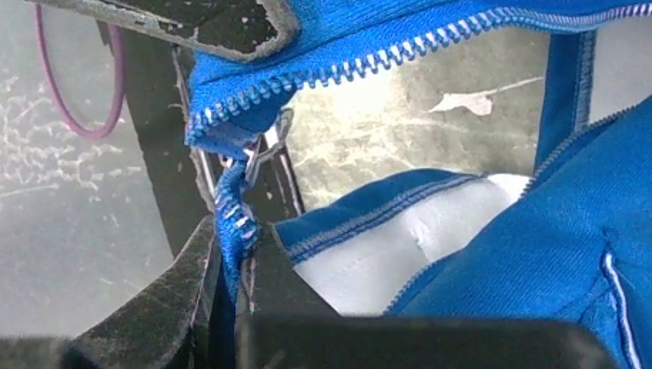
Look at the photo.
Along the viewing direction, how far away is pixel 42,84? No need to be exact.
0.50 meters
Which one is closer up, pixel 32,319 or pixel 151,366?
pixel 151,366
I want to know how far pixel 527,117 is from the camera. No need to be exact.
0.36 meters
